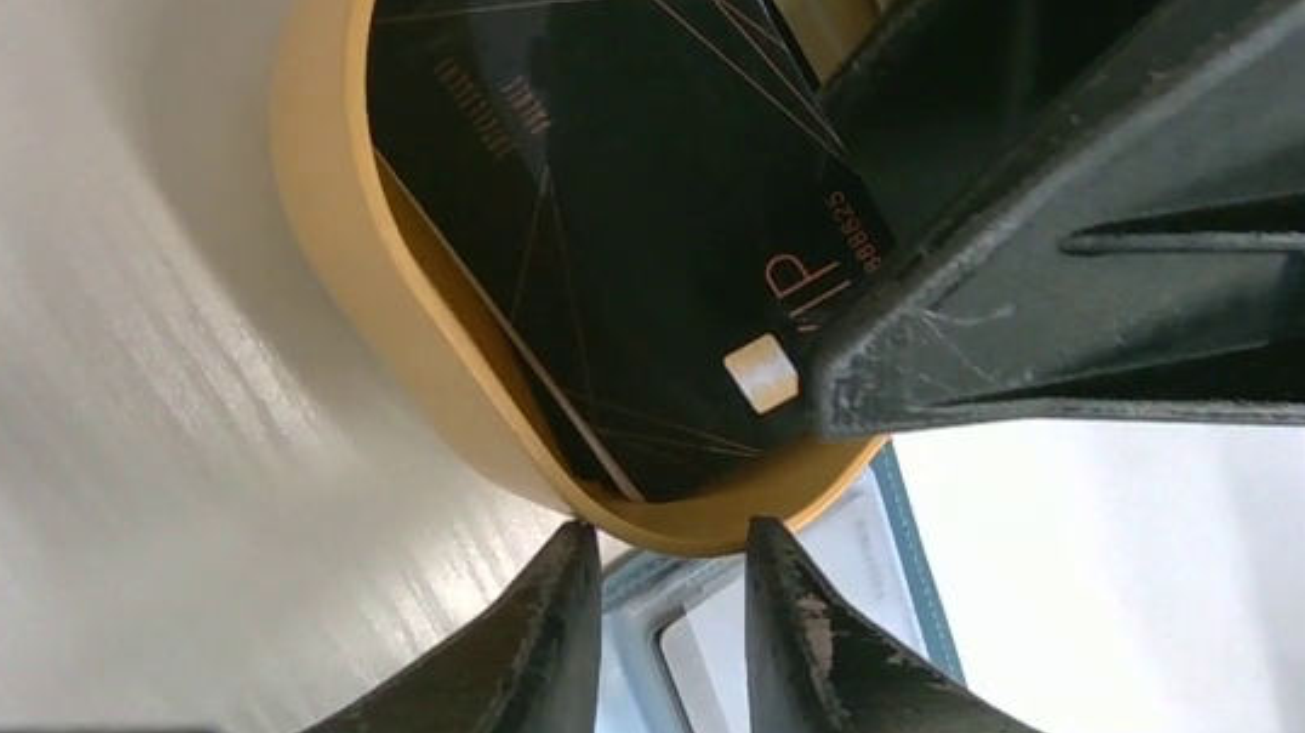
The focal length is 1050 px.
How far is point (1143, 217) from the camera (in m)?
0.119
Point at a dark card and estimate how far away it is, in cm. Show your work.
Position in the image: (605, 144)
Endpoints: (463, 266), (794, 68)
Apparent span = √((794 − 463)² + (266 − 68)²) = 386 px
Real span ≈ 5.4 cm
Depth = focal length × real span / apparent span = 1050 × 5.4 / 386 = 14.7 cm
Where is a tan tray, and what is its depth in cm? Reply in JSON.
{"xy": [399, 285], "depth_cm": 12.0}
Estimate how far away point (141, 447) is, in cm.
14.2
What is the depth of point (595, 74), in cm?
14.5
